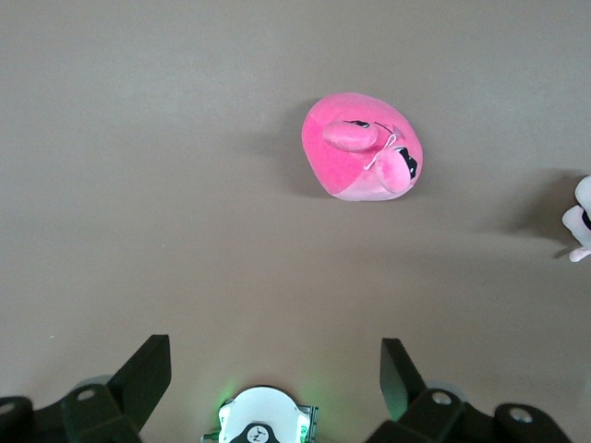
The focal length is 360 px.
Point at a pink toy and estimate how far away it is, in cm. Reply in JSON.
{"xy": [362, 147], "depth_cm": 40.0}
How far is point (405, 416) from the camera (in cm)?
9.9
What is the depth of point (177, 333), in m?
0.693
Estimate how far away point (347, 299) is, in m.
0.651
